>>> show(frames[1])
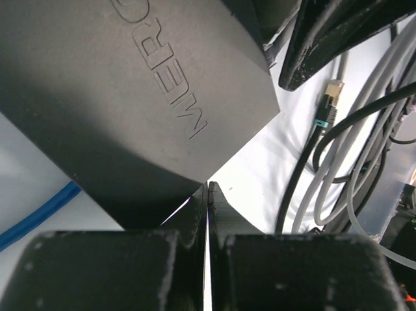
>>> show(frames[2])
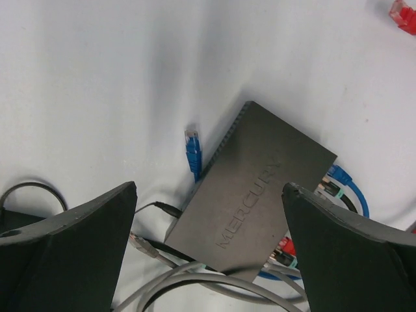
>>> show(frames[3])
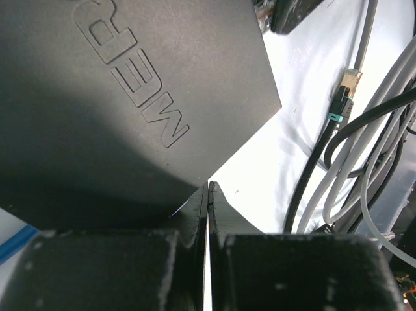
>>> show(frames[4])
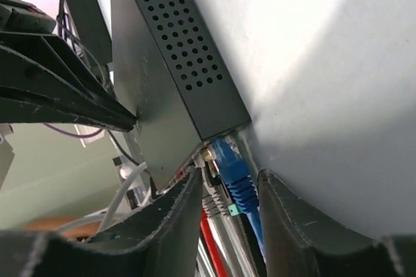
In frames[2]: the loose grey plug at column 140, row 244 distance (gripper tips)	15 cm
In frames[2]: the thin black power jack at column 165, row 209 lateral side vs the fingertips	left
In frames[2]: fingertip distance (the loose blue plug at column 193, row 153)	10 cm
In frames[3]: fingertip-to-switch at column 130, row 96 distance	9 cm
